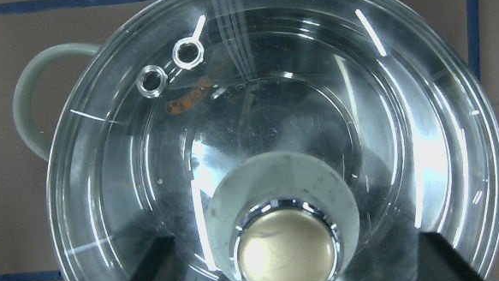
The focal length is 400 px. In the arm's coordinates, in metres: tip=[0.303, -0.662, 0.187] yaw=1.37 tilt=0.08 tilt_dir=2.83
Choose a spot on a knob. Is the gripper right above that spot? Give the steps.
Knob: at (285, 247)
Going straight down, the gripper lands at: (293, 241)
Gap right in the image ≈ -0.003 m
Gap up in the image ≈ 0.001 m
Image right, in the arm's axes = (cos(yaw), sin(yaw)) = (cos(1.37), sin(1.37)) = (0.199, 0.980)
Image up, in the arm's axes = (-sin(yaw), cos(yaw)) = (-0.980, 0.199)
Move = gap right × image right + gap up × image up = -0.003 × (0.199, 0.980) + 0.001 × (-0.980, 0.199) = (-0.002, -0.003) m
Target = tip + move = (0.303, -0.662) + (-0.002, -0.003) = (0.301, -0.665) m
Length of the move = √((-0.002)² + (-0.003)²) = 0.004 m
Lined up (within 0.02 m)? 0.004 < 0.02, so yes
